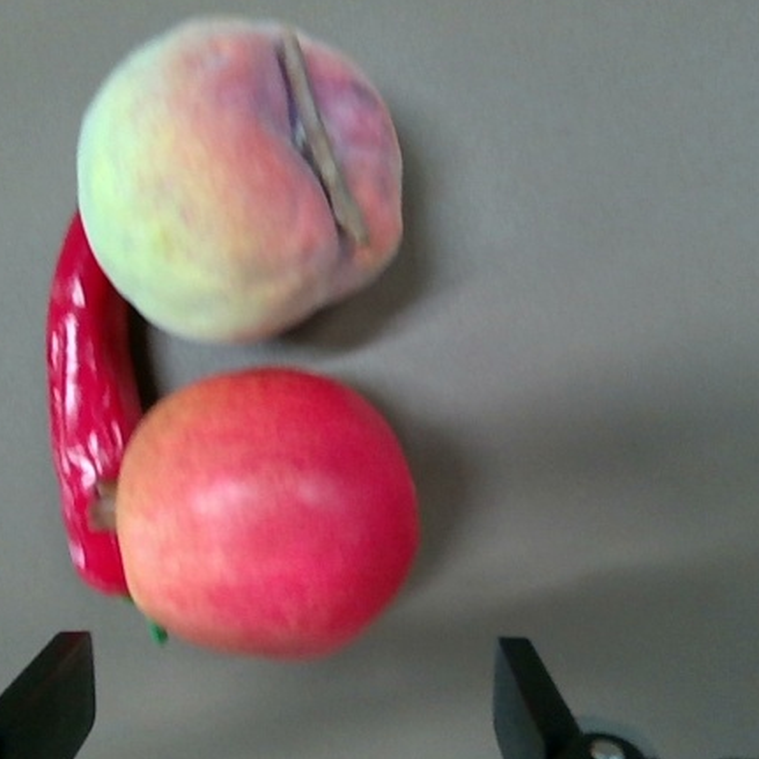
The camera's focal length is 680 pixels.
Operator: If the red apple and the red chili near column 87, row 418 exchange spots in this image, where does the red chili near column 87, row 418 sit relative to the red apple, left or right? Return JSON.
Robot: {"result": "right"}
Operator: In which direction, rightward or leftward from the camera, would a sideways sweep of the red apple bring it into contact with the red chili near column 87, row 418? Return JSON.
Robot: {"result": "leftward"}
